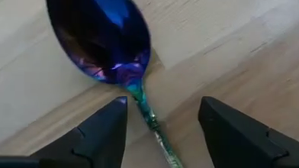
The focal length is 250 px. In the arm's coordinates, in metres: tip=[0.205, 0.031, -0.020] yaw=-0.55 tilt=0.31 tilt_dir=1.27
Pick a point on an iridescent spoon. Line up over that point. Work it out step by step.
Iridescent spoon: pixel (101, 24)
Going straight down, the gripper lands at: (170, 108)
Error right in the picture ≈ -0.026 m
Error up in the picture ≈ 0.035 m
Picture right, in the arm's axes = (cos(yaw), sin(yaw)) = (cos(-0.55), sin(-0.55)) = (0.853, -0.523)
Picture up, in the arm's axes = (-sin(yaw), cos(yaw)) = (0.523, 0.853)
Move = error right × picture right + error up × picture up = -0.026 × (0.853, -0.523) + 0.035 × (0.523, 0.853) = (-0.004, 0.043) m
New position = tip + move = (0.205, 0.031) + (-0.004, 0.043) = (0.201, 0.074) m
Length of the move = √((-0.004)² + 0.043²) = 0.043 m
Lined up to begin with (within 0.02 m)? 0.043 ≥ 0.02, so no
